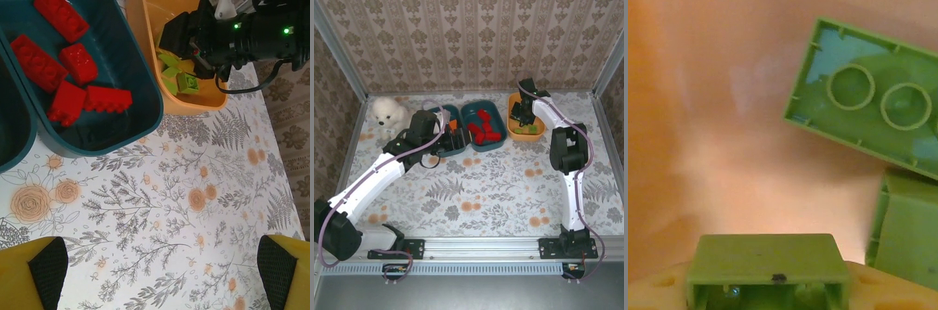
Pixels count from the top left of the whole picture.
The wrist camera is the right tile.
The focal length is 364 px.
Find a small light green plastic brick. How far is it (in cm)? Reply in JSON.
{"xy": [768, 292], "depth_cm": 7.6}
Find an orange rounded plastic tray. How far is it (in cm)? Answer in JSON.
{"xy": [648, 59], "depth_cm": 12.3}
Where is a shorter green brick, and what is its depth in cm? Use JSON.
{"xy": [926, 236], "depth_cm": 8.4}
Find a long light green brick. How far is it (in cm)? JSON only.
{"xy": [917, 106], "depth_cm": 9.9}
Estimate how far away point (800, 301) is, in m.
0.079
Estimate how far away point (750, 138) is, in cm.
12.4
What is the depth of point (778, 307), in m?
0.074
